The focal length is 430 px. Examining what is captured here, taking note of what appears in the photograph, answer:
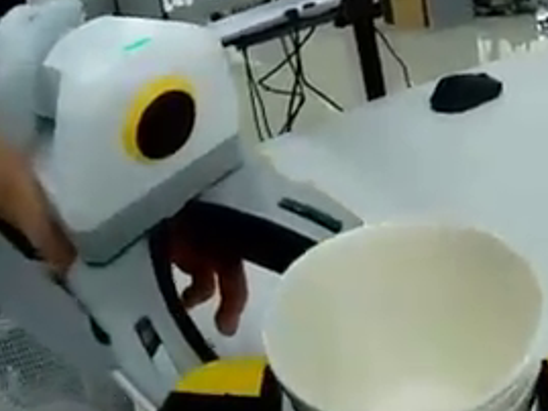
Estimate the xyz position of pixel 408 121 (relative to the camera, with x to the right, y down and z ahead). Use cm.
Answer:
(16.0, -10.2, 49.2)

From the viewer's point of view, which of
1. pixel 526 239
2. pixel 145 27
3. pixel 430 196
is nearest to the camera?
pixel 145 27

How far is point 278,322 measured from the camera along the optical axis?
108mm

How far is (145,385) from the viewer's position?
0.431 feet

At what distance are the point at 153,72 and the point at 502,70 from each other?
611 mm

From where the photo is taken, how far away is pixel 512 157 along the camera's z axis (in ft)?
1.160

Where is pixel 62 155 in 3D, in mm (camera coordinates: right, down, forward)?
(-68, -13, 123)

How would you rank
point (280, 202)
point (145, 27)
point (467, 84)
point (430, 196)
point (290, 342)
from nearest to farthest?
point (290, 342)
point (145, 27)
point (280, 202)
point (430, 196)
point (467, 84)

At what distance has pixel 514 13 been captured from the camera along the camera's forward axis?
426.3 cm

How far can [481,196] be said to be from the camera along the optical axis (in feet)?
1.044

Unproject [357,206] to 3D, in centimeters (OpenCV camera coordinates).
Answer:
(7.1, 0.1, 36.4)

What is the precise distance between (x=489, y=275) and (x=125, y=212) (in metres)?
0.115

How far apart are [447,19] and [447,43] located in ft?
2.384

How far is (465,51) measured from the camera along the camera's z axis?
3.484m

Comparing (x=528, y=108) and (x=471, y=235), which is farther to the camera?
(x=528, y=108)

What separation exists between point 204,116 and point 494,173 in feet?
0.955

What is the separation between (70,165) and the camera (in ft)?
0.408

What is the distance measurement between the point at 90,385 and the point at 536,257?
311mm

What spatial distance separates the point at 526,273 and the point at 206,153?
0.372 feet

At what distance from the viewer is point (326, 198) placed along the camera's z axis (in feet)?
0.586

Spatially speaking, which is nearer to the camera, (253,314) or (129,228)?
(129,228)

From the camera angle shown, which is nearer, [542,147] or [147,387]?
[147,387]

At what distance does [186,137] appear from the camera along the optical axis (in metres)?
0.143
